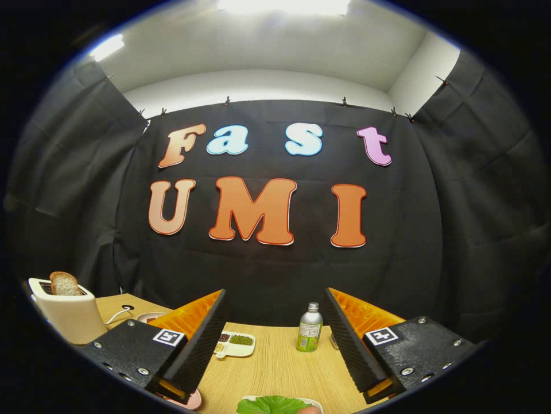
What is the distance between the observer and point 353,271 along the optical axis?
28.31 inches

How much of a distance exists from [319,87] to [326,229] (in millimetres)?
1608

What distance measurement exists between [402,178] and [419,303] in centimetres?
79.3

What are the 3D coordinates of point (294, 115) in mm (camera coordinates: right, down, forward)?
(117, -673, 1079)

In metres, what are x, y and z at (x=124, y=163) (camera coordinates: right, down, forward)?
(-1.093, -0.380, 1.003)

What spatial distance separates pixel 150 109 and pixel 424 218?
8.214 feet

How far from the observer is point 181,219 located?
34.27 inches

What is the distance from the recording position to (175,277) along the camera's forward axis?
79.3 cm

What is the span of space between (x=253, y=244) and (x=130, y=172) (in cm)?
105.7

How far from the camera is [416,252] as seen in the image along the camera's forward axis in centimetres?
71.9

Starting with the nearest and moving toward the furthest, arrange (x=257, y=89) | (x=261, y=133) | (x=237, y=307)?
(x=237, y=307) → (x=261, y=133) → (x=257, y=89)

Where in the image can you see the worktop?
(279,368)

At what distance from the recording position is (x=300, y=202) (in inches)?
32.90

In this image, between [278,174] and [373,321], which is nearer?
[373,321]

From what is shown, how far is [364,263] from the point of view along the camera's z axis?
0.730 metres

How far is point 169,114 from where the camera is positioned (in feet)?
3.964

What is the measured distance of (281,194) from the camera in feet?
2.801

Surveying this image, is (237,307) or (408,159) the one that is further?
(408,159)
